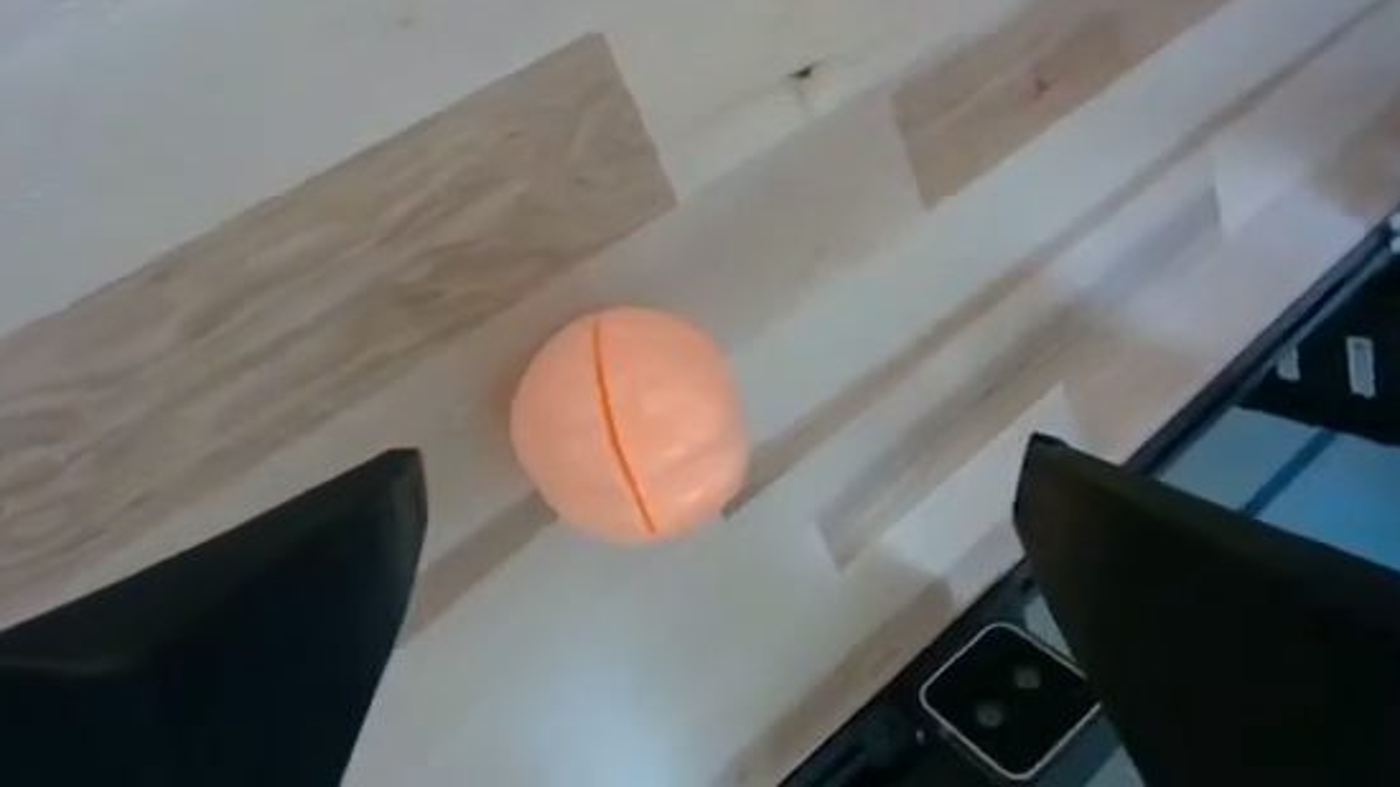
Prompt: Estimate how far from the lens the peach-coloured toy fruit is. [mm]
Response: Roughly 165 millimeters.

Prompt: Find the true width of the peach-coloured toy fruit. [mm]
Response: Roughly 49 millimeters.

